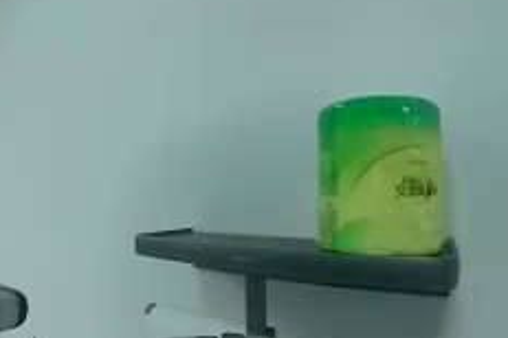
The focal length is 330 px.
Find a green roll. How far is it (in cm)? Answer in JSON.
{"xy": [381, 143], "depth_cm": 21.0}
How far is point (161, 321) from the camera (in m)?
0.316
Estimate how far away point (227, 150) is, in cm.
41.1
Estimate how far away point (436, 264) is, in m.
0.179
